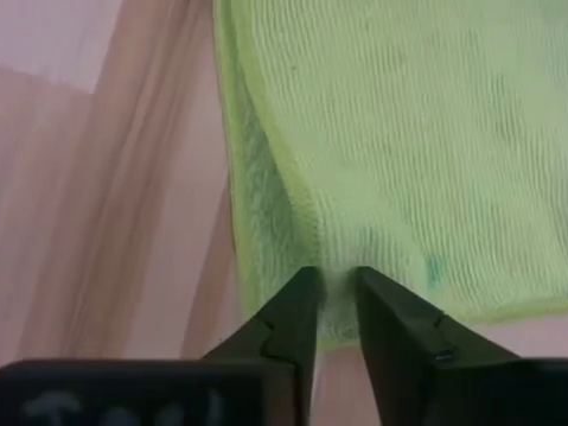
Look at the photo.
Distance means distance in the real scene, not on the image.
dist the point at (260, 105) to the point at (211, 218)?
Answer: Roughly 3.8 centimetres
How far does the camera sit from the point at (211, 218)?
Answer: Roughly 11.8 centimetres
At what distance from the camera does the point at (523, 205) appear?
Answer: Roughly 13.2 centimetres
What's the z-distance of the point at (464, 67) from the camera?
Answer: Roughly 13.2 centimetres
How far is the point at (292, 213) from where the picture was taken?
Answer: Roughly 12.0 centimetres
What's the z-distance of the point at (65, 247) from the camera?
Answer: Roughly 11.1 centimetres
